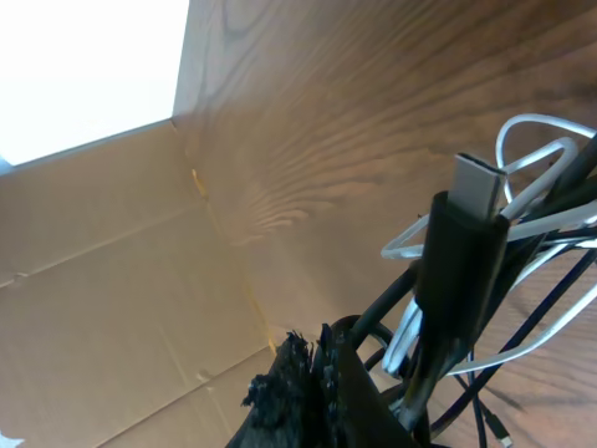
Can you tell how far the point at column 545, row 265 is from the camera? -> 24.3 centimetres
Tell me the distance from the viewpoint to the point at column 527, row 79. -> 20.6 centimetres
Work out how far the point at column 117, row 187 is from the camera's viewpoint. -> 91.6 centimetres
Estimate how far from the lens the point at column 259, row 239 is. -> 74.2 centimetres
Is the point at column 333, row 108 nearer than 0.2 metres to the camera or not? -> no
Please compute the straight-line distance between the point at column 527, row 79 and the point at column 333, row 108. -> 18.7 centimetres
